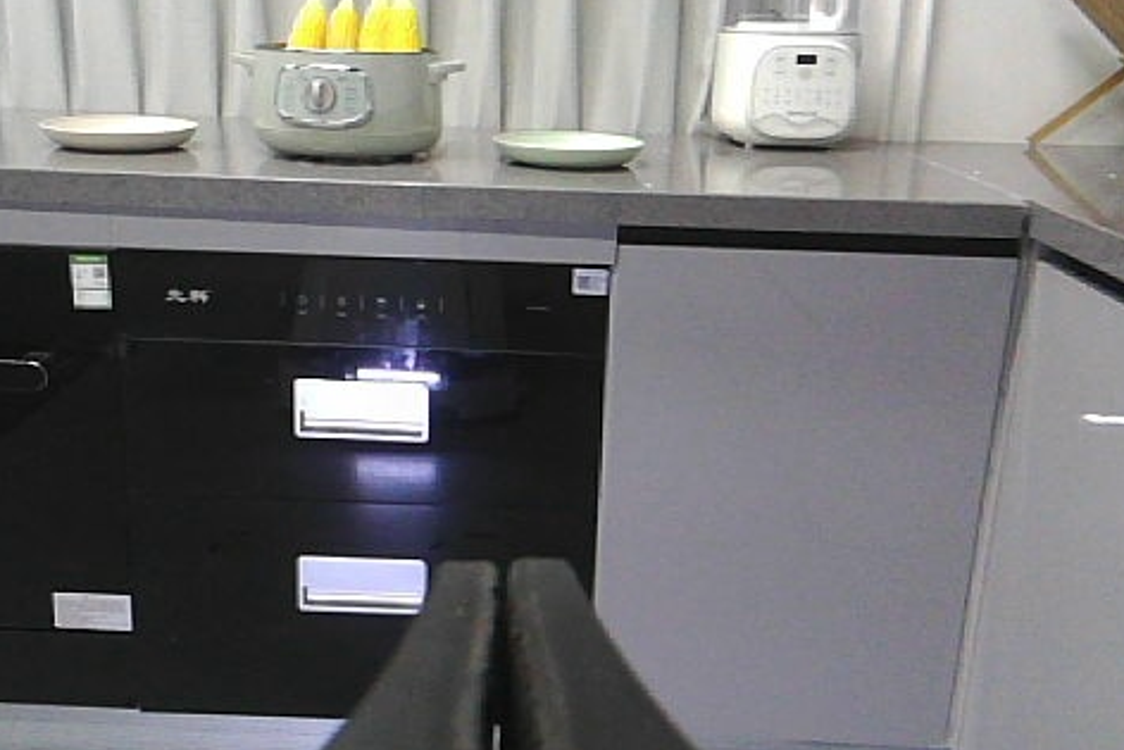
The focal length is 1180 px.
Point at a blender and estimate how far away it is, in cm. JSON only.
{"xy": [784, 51], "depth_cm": 170.4}
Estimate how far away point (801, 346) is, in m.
1.397
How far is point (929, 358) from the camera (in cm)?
139.6
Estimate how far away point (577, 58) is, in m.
1.905
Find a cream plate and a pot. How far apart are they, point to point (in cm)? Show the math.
Cream plate: pixel (86, 129), depth ~ 152.6 cm
Pot: pixel (325, 103), depth ~ 142.5 cm
Offset across the image ~ 32.2 cm
Depth offset = 152.6 - 142.5 = 10.1 cm
Distance = sqrt(offset across the image**2 + depth offset**2) = sqrt(32.2**2 + 10.1**2) = 33.7 cm
